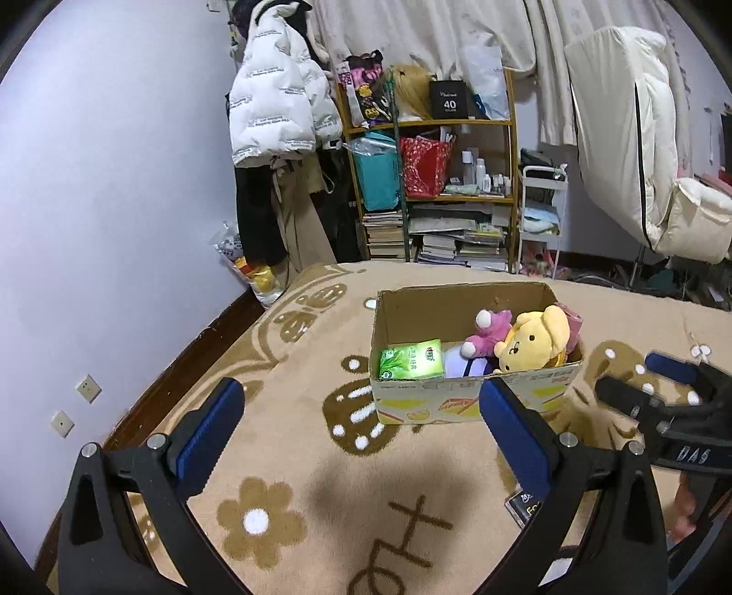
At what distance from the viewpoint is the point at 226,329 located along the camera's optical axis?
4.203 feet

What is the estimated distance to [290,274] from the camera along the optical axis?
1.290 metres

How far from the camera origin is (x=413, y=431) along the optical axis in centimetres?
32.1

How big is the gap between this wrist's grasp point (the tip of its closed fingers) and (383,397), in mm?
174

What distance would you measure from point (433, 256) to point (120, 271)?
4.339 ft

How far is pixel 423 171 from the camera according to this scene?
1.035m

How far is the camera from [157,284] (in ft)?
3.045

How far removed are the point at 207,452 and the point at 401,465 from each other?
0.910ft

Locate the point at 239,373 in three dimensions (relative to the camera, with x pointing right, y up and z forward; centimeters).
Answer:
(-21.8, -13.2, 45.5)

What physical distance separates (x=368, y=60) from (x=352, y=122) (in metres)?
0.287

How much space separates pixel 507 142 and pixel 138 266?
1.601 metres

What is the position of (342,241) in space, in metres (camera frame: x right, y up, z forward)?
(-0.092, 0.273, 1.330)

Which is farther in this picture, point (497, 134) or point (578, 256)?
point (578, 256)

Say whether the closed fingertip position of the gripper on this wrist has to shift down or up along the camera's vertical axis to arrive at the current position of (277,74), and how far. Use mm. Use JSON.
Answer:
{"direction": "up", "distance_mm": 799}

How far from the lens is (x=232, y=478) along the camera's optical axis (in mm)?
283

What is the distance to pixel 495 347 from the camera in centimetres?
31.3

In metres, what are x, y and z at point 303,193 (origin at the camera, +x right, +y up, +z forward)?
(-0.253, 0.451, 1.136)

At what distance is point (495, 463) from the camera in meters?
0.262

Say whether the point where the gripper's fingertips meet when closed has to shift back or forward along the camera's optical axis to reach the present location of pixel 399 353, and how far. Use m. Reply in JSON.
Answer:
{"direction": "forward", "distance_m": 0.191}

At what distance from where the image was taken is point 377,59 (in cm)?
82.5

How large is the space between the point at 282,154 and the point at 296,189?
0.267m

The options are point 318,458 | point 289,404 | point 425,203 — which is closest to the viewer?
point 318,458

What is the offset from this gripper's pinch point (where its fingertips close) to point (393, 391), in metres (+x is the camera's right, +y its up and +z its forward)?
(0.033, -0.060, 0.147)

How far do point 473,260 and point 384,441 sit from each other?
1065mm

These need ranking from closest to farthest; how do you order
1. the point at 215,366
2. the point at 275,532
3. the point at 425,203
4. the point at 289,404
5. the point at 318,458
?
the point at 275,532 → the point at 318,458 → the point at 289,404 → the point at 215,366 → the point at 425,203

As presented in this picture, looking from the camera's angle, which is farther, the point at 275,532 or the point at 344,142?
the point at 344,142

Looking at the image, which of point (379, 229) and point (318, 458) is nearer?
point (318, 458)
